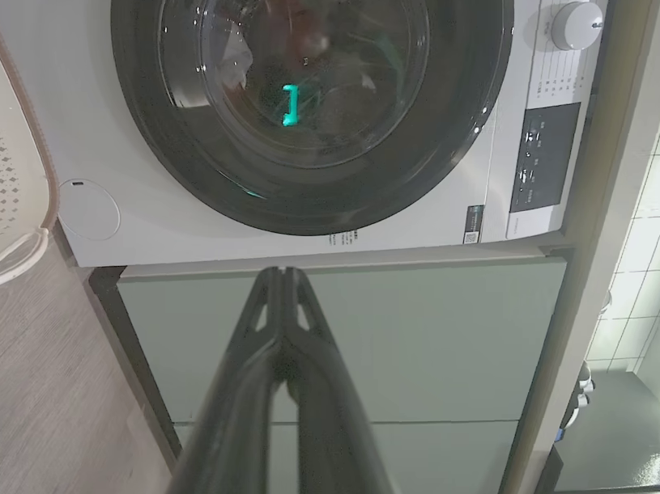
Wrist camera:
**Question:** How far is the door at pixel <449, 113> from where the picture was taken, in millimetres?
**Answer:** 521mm

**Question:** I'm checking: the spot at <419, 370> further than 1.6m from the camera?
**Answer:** No

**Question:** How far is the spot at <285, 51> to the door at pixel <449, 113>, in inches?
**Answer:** 9.2in

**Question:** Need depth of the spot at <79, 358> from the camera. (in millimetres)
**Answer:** 717mm

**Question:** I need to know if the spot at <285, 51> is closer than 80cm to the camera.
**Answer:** Yes

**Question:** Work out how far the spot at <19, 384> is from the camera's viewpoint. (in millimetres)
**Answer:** 567mm

